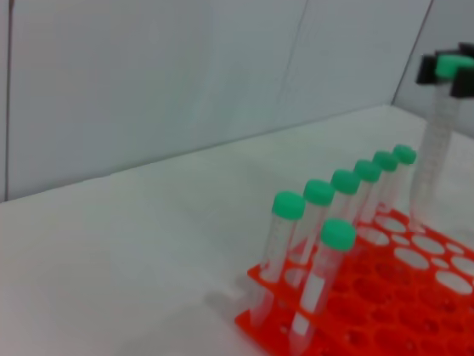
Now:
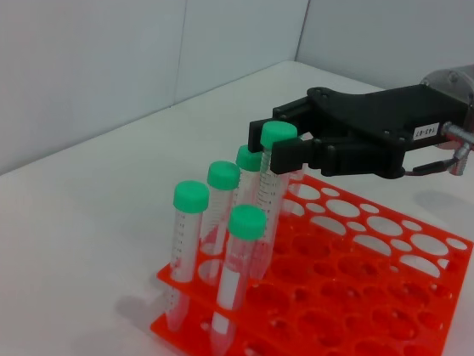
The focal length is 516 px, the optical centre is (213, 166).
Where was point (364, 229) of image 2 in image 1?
[447, 266]
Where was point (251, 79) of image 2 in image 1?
[347, 117]
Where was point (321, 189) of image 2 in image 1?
[407, 224]
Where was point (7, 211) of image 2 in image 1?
[119, 204]
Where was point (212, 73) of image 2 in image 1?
[310, 107]
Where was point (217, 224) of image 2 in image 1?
[307, 237]
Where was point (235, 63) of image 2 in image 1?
[333, 100]
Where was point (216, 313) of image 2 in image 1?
[297, 314]
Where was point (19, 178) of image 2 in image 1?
[131, 177]
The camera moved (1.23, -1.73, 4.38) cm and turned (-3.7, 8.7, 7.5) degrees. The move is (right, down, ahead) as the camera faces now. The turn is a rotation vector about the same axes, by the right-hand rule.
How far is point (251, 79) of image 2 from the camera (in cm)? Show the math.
Same point in image 1: (347, 117)
Lens distortion: small
Without the rotation = (347, 117) rotated by (3.7, -8.7, -7.5) degrees = (257, 73)
Shift in x = 257 - 251 = 6 px, too small to triangulate
Depth ≈ 85.8 cm
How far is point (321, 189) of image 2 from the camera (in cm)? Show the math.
Same point in image 1: (407, 224)
Lens distortion: small
Without the rotation = (407, 224) rotated by (3.7, -8.7, -7.5) degrees = (325, 169)
Shift in y = 169 - 189 = -20 px
Pixels from centre = 169 - 166 = 3 px
Depth = (focal length * move down - pixels from centre * move ahead) / shift = (516 * (-1.73) - 3 * 4.38) / (-20) = (-892.68 - 13.14) / (-20) = -905.82 / (-20) = 45.3 cm
